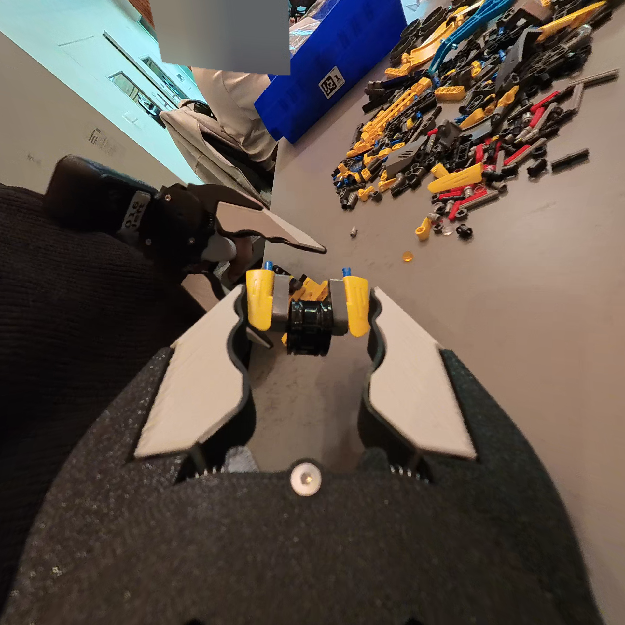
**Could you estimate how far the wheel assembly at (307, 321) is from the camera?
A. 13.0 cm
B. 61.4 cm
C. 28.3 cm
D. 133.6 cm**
A

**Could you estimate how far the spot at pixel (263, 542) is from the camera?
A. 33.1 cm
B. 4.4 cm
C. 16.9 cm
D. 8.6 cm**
B

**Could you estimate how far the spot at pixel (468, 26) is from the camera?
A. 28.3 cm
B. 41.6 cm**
A

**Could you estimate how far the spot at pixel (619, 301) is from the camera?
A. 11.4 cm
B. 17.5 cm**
A

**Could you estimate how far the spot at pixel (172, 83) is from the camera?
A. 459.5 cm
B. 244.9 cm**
A

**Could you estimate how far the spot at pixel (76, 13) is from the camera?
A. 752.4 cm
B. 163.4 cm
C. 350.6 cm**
C

